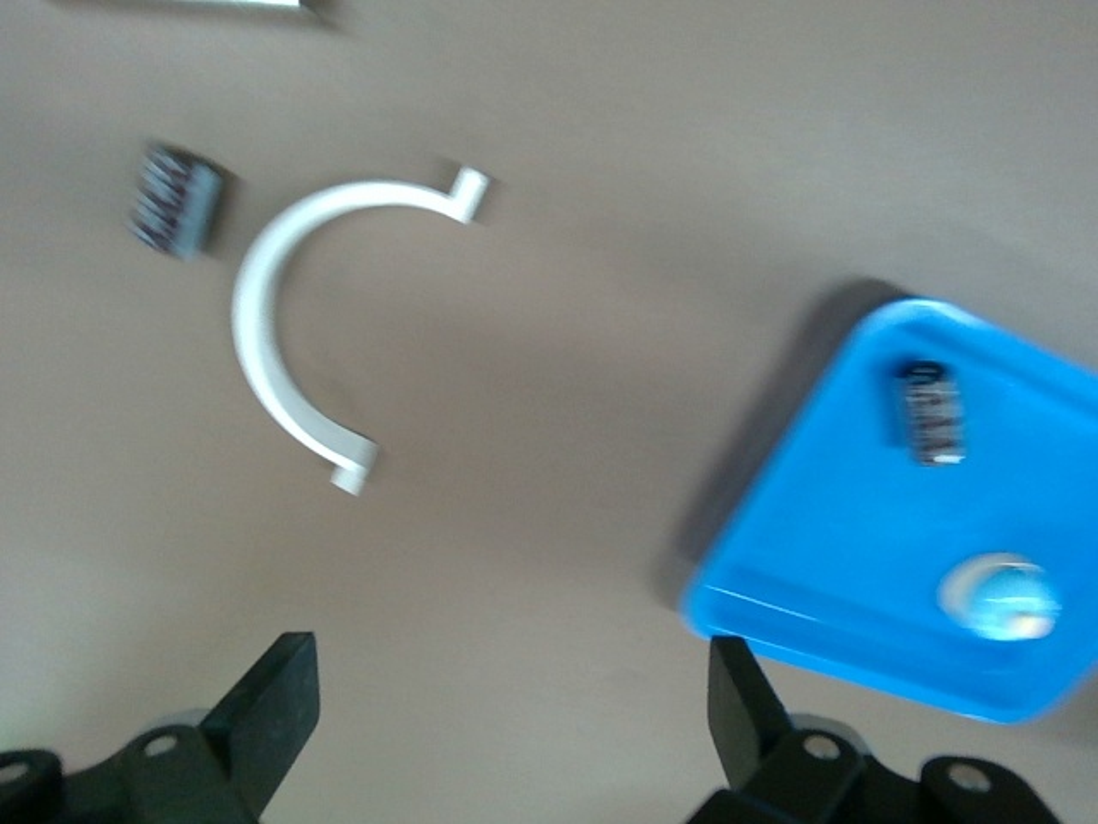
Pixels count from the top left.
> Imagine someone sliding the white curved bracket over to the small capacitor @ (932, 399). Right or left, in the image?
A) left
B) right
B
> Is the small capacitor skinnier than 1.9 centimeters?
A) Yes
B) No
B
